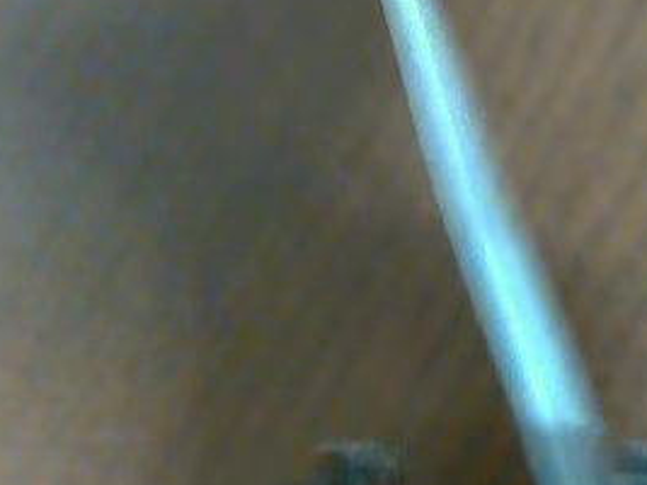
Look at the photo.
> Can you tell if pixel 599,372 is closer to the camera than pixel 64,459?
yes
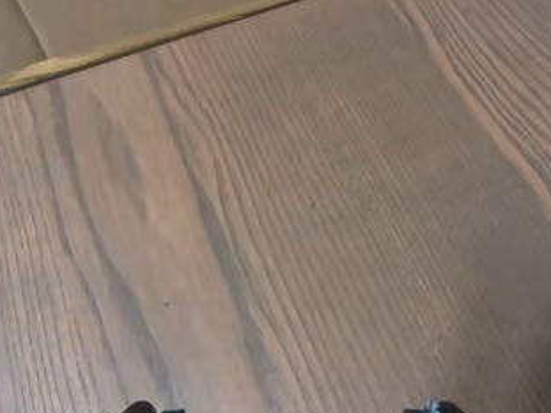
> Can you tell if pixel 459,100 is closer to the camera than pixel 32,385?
no
